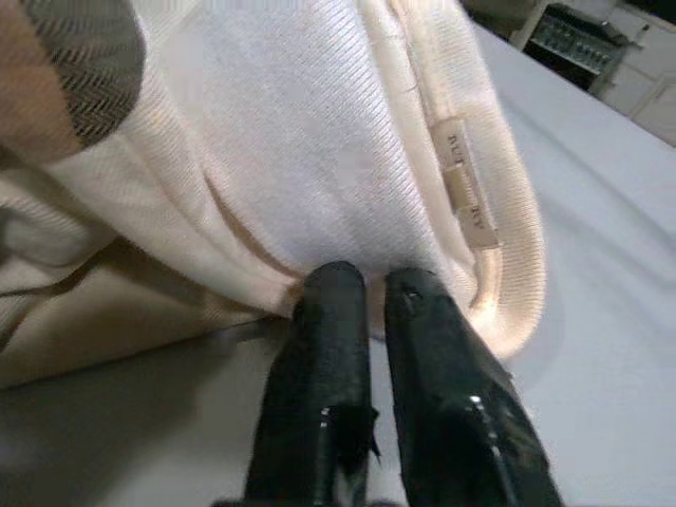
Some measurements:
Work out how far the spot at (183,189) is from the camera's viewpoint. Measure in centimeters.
7.7 centimeters
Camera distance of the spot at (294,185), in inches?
3.5 inches
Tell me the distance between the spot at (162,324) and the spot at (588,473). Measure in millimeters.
120 millimeters
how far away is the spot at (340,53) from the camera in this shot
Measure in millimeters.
79 millimeters
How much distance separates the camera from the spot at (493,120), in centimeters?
11.5 centimeters
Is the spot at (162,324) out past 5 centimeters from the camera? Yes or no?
yes
